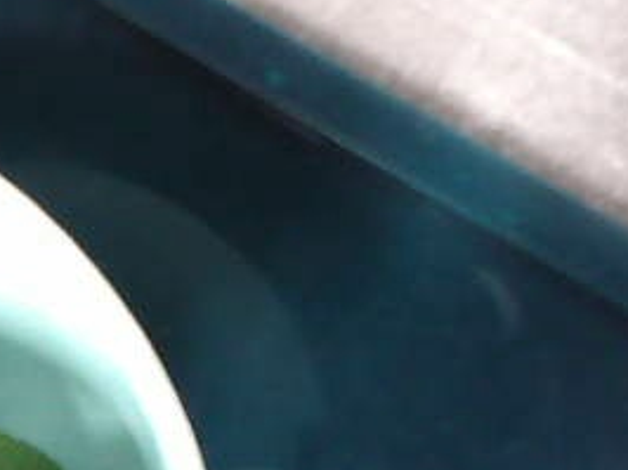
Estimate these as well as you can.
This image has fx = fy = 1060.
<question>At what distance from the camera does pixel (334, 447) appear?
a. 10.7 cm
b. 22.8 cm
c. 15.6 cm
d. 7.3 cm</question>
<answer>c.</answer>
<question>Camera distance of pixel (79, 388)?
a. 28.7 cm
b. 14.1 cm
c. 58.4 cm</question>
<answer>b.</answer>
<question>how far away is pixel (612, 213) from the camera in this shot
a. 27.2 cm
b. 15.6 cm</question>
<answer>b.</answer>
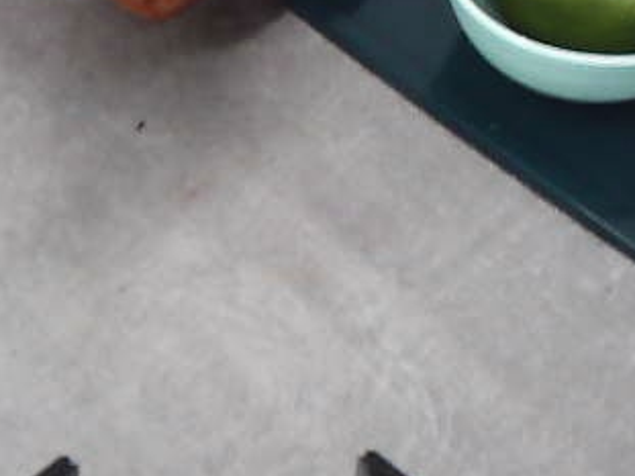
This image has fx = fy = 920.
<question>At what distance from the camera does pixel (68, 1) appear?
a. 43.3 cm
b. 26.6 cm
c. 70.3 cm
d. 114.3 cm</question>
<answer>a.</answer>
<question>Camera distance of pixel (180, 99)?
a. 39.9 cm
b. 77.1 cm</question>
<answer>a.</answer>
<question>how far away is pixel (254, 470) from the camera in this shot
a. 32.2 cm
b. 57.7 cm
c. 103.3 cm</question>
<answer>a.</answer>
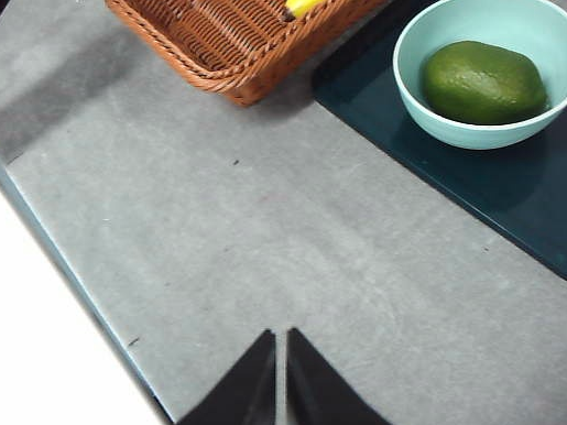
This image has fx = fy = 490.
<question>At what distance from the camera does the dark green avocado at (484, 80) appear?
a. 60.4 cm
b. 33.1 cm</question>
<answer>b.</answer>
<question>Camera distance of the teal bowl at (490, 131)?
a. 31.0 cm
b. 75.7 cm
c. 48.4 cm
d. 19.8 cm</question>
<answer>a.</answer>
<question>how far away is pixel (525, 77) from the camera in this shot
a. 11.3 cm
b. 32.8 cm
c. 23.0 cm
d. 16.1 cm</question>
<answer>b.</answer>
